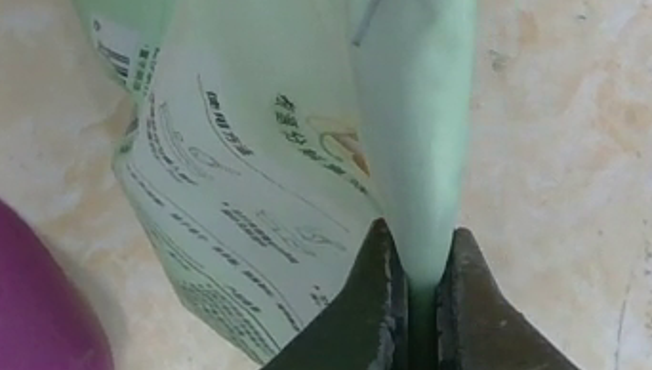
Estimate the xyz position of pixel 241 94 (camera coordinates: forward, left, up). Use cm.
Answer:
(16.8, 1.6, 1.8)

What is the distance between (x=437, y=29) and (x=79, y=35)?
0.991 ft

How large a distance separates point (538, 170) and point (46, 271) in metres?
0.246

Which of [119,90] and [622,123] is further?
[622,123]

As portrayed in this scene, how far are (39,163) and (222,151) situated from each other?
0.707 feet

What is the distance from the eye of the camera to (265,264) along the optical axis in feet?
0.674

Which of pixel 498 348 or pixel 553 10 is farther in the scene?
pixel 553 10

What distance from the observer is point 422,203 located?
0.115m

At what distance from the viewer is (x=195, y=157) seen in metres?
0.195

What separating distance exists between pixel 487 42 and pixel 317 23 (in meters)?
0.310

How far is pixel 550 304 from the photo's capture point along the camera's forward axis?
1.449ft

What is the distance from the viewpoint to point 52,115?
14.83 inches

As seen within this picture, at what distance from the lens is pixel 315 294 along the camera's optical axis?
7.78 inches

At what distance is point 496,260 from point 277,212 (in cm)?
26.7

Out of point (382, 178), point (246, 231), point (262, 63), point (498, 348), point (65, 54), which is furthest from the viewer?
point (65, 54)

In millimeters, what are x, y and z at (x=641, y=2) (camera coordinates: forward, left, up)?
(451, -181, 105)

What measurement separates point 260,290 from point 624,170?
0.303 meters

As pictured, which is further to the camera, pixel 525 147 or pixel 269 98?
pixel 525 147

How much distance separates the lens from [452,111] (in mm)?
112

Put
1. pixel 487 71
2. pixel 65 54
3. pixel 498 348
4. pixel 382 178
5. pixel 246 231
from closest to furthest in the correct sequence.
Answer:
pixel 498 348 < pixel 382 178 < pixel 246 231 < pixel 65 54 < pixel 487 71

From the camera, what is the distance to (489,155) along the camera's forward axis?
430mm

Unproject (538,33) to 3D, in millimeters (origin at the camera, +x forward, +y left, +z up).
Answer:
(435, -116, 82)

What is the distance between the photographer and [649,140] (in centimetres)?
45.5
